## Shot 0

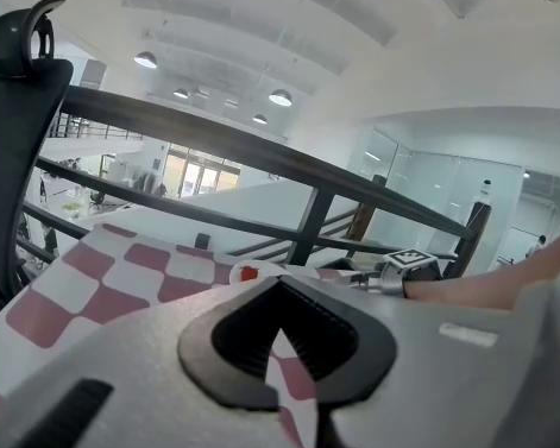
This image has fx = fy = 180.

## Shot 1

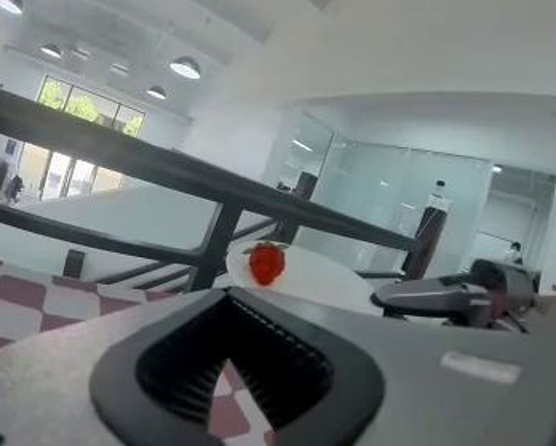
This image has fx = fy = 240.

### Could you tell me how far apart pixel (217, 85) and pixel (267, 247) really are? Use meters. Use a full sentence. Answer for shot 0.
Pixel (217, 85) and pixel (267, 247) are 5.51 m apart.

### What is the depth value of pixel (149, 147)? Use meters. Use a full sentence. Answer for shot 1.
The photo places pixel (149, 147) at a depth of 0.45 m.

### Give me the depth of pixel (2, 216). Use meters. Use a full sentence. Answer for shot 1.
The z-distance from the camera to pixel (2, 216) is 0.31 m.

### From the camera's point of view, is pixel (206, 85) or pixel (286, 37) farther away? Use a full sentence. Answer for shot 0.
Of the two, pixel (286, 37) and pixel (206, 85), the farther is pixel (206, 85).

